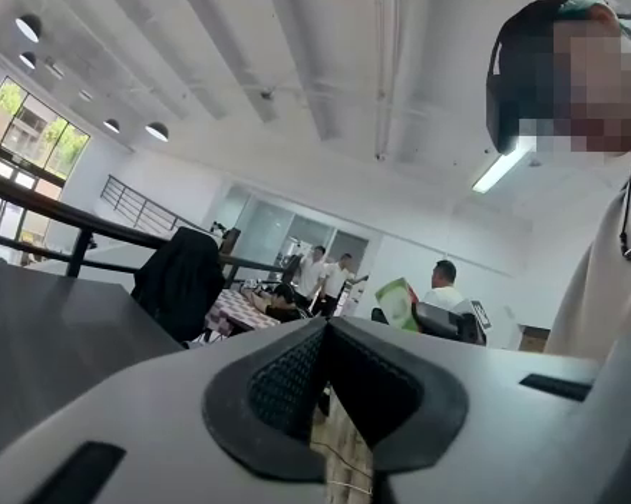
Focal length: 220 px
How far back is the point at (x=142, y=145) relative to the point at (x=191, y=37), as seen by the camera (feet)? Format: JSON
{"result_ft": 7}
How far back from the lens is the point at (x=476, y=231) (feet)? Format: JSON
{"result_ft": 7}
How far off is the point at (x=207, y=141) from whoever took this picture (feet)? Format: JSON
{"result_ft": 11}
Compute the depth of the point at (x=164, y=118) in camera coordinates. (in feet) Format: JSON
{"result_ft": 11}
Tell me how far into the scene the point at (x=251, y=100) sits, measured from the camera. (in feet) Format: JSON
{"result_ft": 8}
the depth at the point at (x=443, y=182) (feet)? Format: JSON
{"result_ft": 7}
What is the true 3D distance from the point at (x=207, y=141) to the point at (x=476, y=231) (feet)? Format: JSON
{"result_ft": 14}
